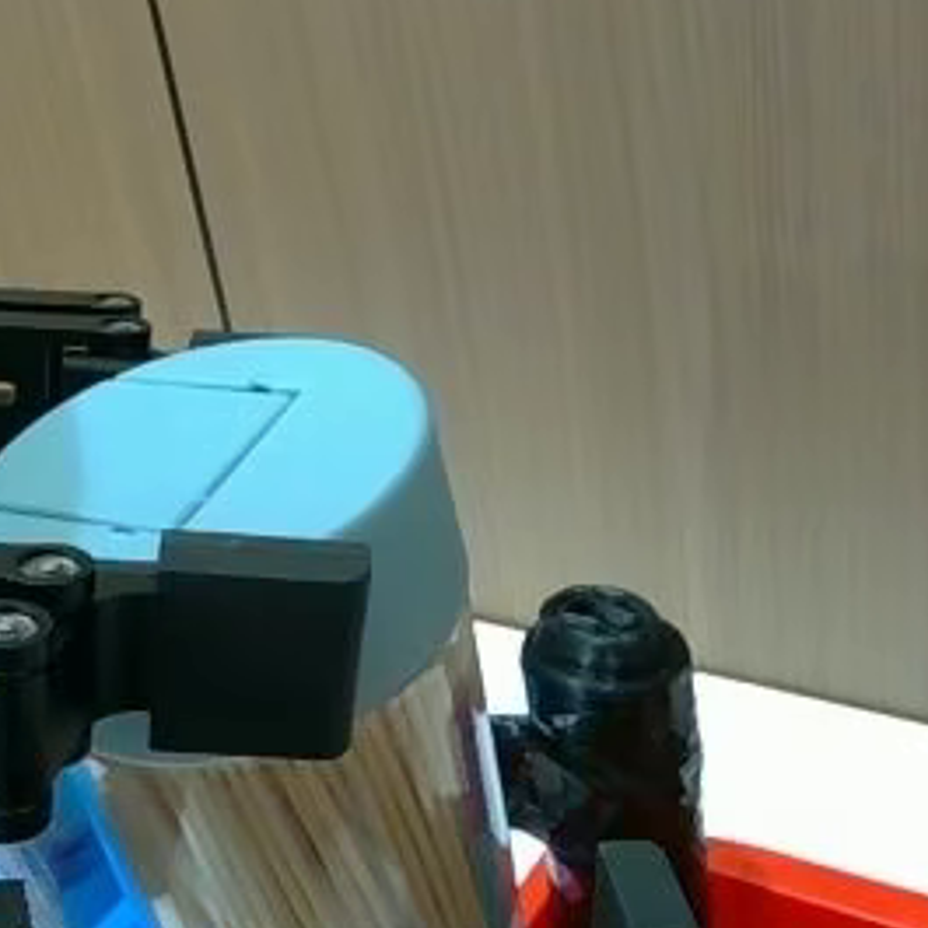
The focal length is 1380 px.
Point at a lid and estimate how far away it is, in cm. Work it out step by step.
Position in the image: (253, 435)
Edges: (76, 400), (469, 576)
Size in the image = √((469 − 76)² + (576 − 400)²) = 431 px
Physical size ≈ 4.8 cm
Distance from the camera = focal length × physical size ÷ size in the image = 1380 × 4.8 ÷ 431 = 15.4 cm
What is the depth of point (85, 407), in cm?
15.7
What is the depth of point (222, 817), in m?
0.142
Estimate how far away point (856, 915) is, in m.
0.354
